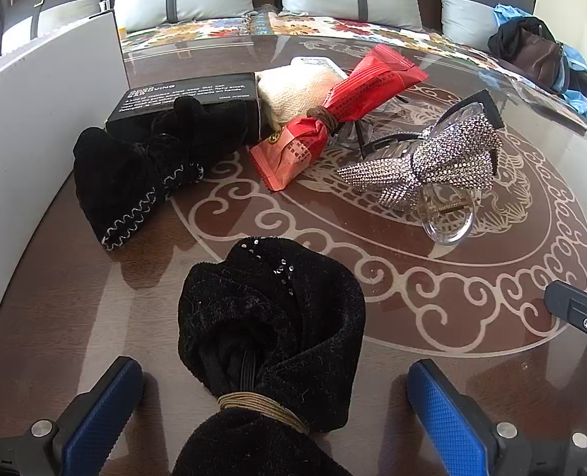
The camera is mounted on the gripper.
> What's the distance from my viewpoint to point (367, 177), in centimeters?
15.5 centimetres.
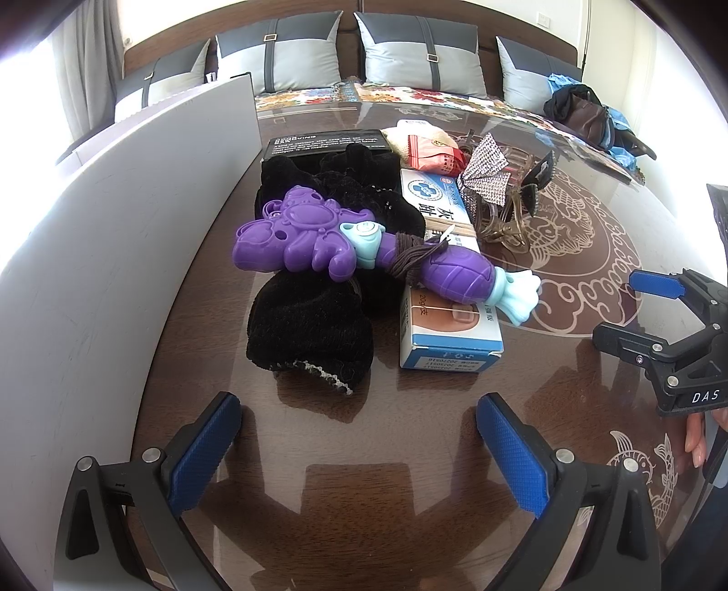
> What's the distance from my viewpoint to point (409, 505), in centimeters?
9.1 centimetres.
